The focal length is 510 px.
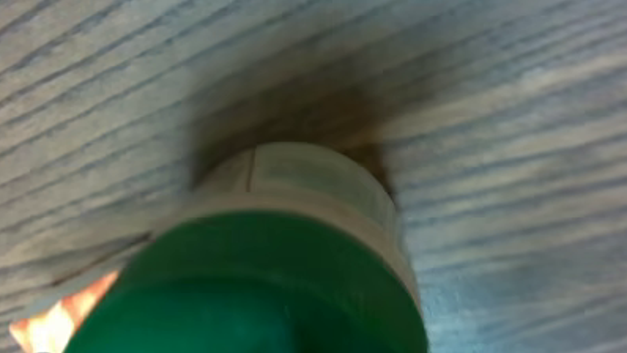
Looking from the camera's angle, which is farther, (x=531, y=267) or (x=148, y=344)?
(x=531, y=267)

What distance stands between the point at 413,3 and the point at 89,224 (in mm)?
122

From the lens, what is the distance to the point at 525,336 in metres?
0.167

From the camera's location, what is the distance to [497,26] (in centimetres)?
14.1

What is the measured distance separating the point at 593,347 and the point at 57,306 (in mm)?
168

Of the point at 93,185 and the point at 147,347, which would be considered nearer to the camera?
the point at 147,347

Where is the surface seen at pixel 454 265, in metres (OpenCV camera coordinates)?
(0.043, 0.028, 0.161)

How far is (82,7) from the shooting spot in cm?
14.6

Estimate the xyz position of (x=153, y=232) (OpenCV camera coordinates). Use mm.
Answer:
(-53, 18, 164)

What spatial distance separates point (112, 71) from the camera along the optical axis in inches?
5.93

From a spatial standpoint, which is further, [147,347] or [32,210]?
[32,210]

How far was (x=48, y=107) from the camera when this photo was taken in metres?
0.155

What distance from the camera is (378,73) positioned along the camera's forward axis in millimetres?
146

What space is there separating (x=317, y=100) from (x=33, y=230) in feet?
0.348

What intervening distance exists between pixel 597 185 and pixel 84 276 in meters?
0.165

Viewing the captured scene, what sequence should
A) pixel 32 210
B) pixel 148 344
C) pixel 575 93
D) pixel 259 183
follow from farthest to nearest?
pixel 32 210, pixel 575 93, pixel 259 183, pixel 148 344

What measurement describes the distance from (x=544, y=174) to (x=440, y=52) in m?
0.046

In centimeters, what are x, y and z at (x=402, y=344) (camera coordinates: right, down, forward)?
(1.3, 2.6, 7.8)

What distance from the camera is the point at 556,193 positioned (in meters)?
0.153

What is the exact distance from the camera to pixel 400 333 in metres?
0.080

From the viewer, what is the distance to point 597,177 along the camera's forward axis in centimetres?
15.1

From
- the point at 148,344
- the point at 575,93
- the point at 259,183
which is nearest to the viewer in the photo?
the point at 148,344

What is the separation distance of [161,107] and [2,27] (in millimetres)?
54
